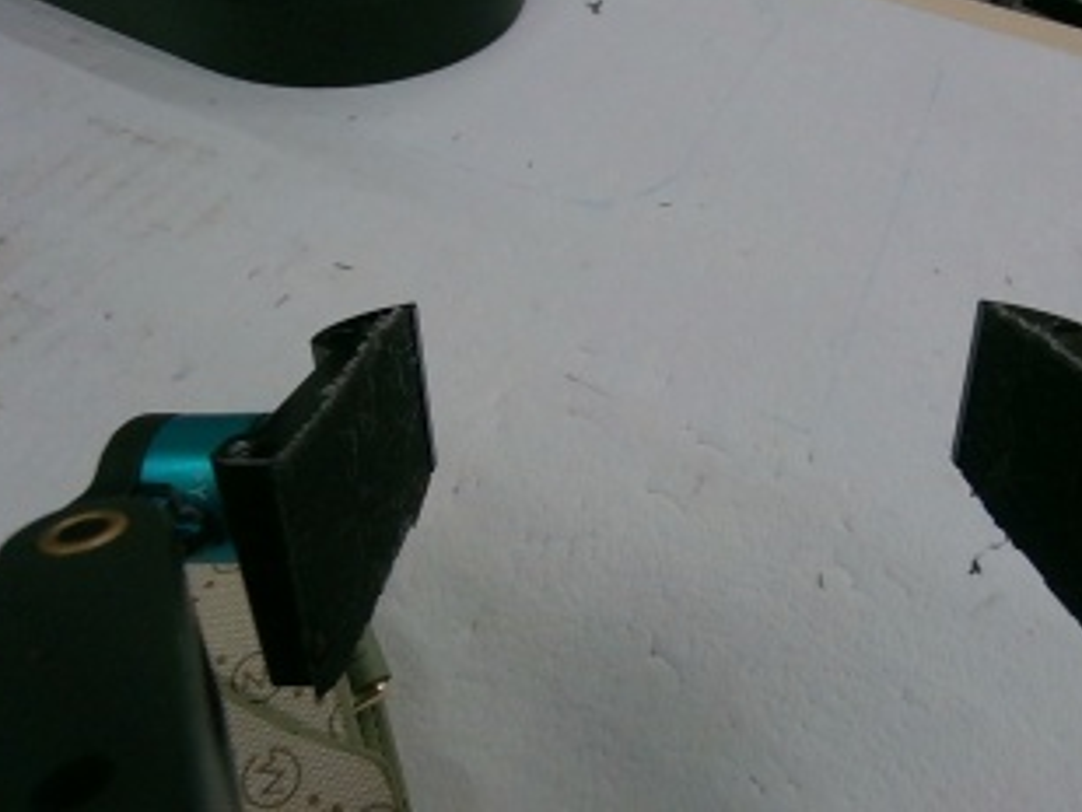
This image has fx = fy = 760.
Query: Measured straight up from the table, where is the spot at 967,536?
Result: 0 cm
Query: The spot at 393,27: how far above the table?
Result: 2 cm
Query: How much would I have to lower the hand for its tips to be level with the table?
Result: 7 cm
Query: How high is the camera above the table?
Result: 16 cm
